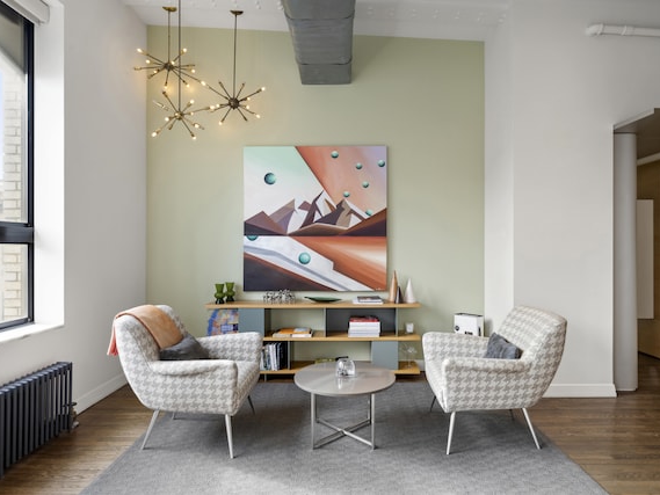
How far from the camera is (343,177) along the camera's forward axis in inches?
175

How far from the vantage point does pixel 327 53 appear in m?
3.82

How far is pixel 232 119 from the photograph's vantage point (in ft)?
14.7

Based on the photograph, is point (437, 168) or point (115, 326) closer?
point (115, 326)

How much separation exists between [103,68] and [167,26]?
1.04 meters

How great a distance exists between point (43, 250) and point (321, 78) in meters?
2.87

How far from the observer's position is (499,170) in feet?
13.3

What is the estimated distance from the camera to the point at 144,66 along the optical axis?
4439 millimetres

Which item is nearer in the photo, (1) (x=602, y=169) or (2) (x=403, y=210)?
(1) (x=602, y=169)

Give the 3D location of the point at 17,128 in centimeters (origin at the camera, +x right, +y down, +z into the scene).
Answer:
(-223, -86, 313)

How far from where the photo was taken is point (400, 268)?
176 inches

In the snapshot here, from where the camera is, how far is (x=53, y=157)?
323 cm

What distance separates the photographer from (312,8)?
317 centimetres

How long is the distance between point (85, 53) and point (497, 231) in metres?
3.89

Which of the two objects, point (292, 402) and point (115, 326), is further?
point (292, 402)

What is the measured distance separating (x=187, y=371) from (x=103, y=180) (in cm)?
204

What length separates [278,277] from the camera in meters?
4.43

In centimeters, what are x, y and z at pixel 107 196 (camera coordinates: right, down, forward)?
(-194, -45, 380)

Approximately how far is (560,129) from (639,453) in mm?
2570

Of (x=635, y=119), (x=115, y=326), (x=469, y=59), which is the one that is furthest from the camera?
(x=469, y=59)

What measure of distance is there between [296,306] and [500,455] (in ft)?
6.99

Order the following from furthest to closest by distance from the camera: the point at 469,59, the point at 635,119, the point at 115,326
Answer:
1. the point at 469,59
2. the point at 635,119
3. the point at 115,326

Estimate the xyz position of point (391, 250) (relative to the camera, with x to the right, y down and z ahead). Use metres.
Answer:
(0.64, 0.04, 4.48)
